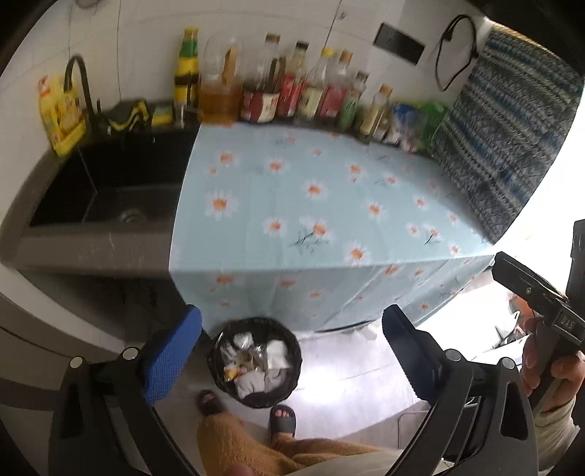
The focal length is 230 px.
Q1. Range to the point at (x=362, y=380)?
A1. It's about 104.4 cm away.

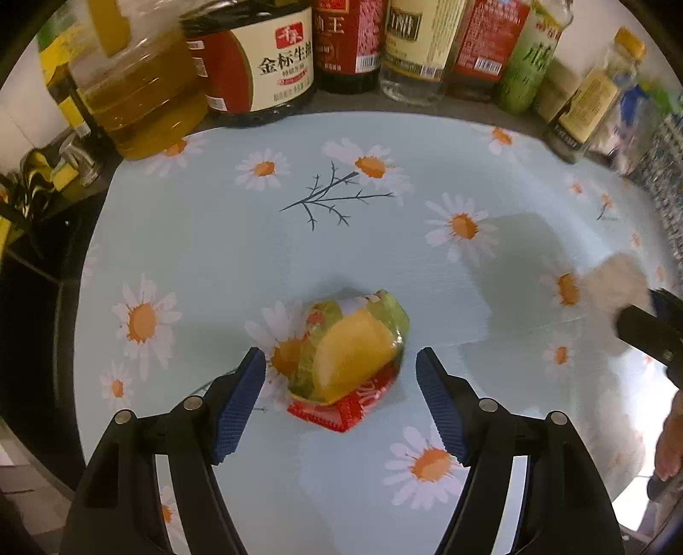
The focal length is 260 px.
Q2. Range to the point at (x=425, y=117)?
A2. It's about 19.2 cm away.

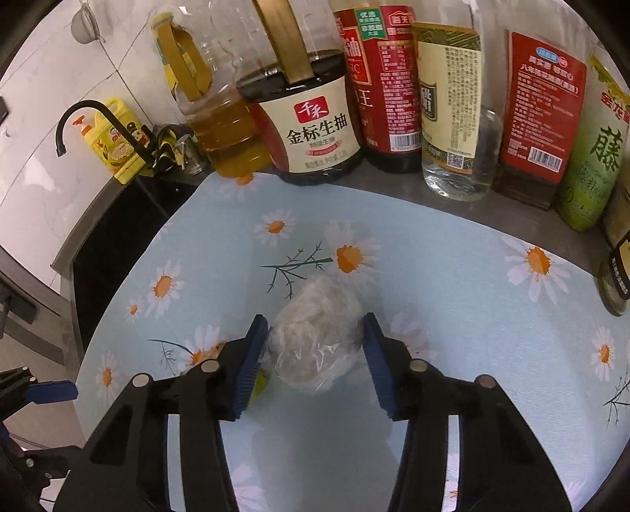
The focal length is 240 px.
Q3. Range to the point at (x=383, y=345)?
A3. It's about 9.2 cm away.

